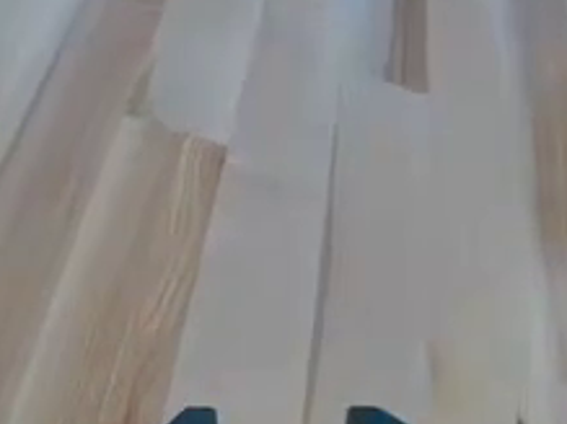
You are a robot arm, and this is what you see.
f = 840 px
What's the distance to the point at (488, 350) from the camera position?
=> about 31 centimeters
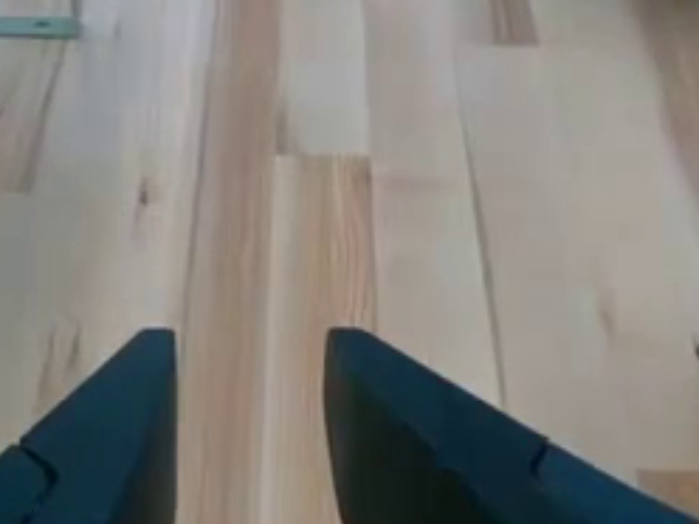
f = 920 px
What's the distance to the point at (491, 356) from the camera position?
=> about 37 centimeters
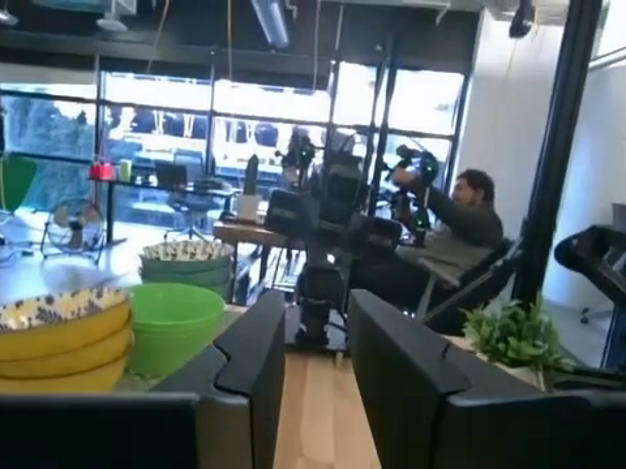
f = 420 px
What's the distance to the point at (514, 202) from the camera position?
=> about 367 centimeters
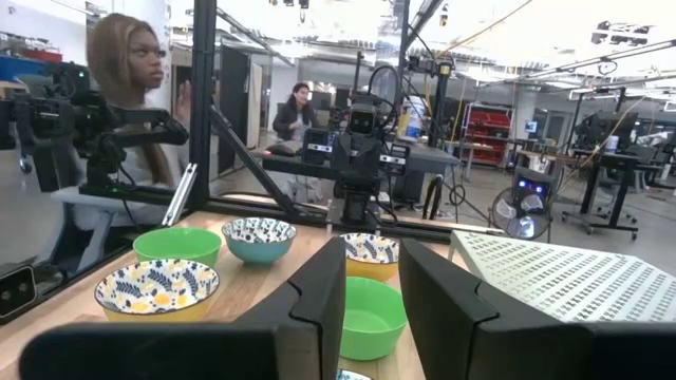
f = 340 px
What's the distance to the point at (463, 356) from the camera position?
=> about 6 centimeters
